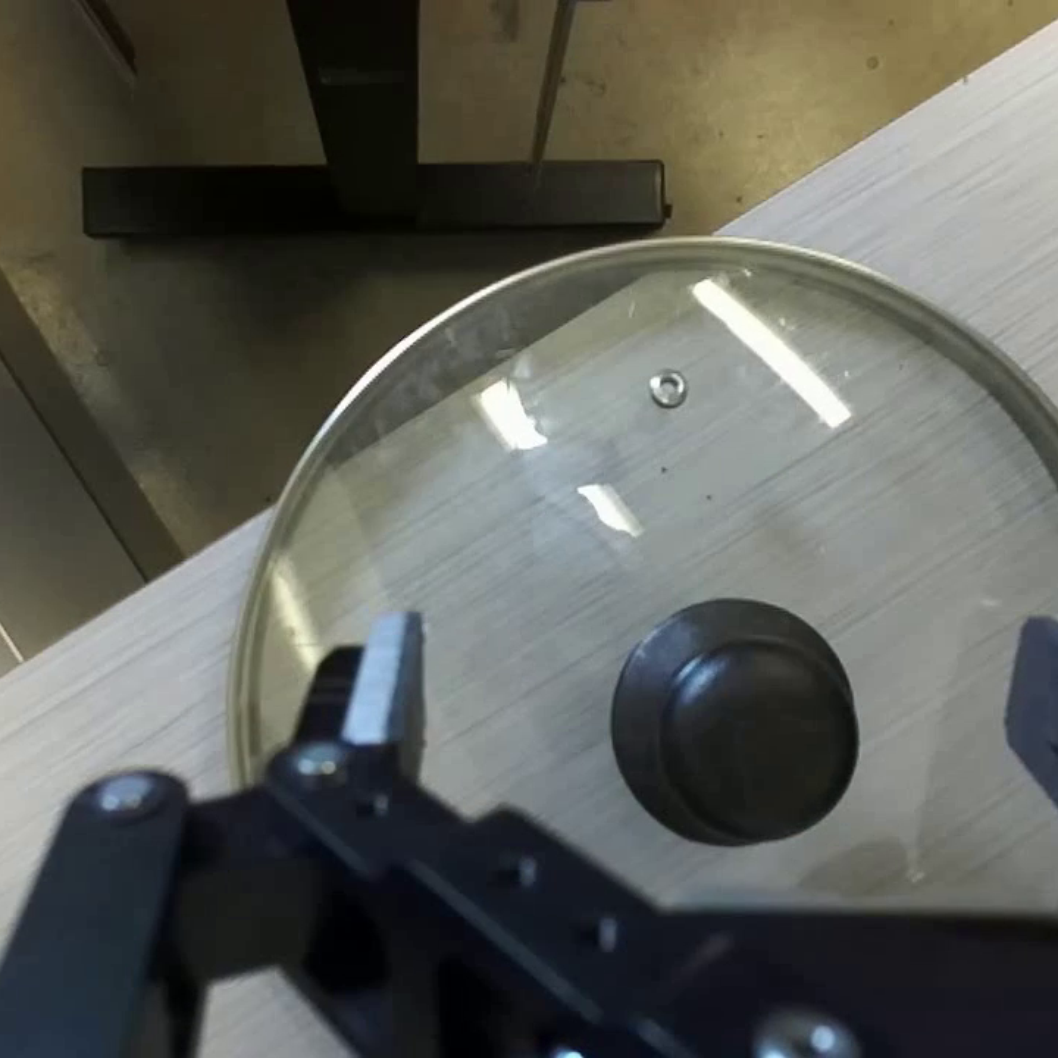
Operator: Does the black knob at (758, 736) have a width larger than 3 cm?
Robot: Yes.
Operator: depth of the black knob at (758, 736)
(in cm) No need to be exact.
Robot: Roughly 23 cm from the viewpoint.
